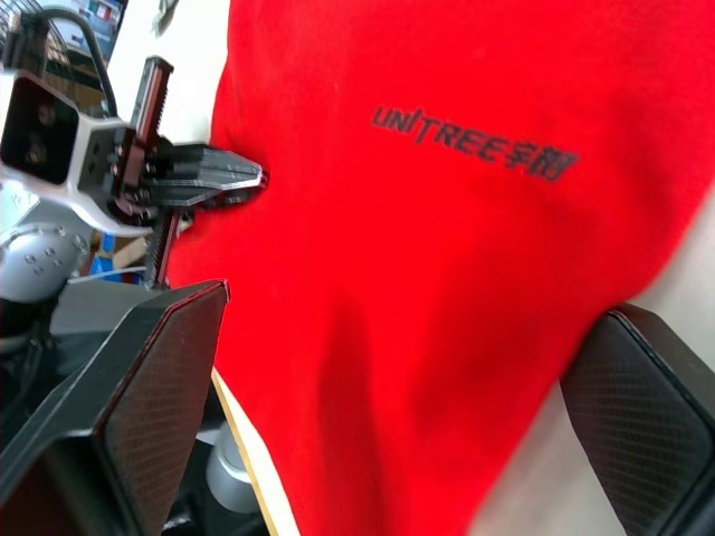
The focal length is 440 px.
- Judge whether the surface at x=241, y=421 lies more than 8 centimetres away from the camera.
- Yes
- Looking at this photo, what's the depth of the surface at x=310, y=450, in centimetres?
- Its depth is about 14.9 centimetres.
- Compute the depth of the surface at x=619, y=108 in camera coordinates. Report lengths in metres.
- It's about 0.081 metres away.
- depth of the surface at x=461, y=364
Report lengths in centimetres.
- Depth: 9.7 centimetres.
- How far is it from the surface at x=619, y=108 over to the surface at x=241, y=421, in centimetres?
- About 17.4 centimetres.
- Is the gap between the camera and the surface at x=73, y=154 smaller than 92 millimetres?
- No
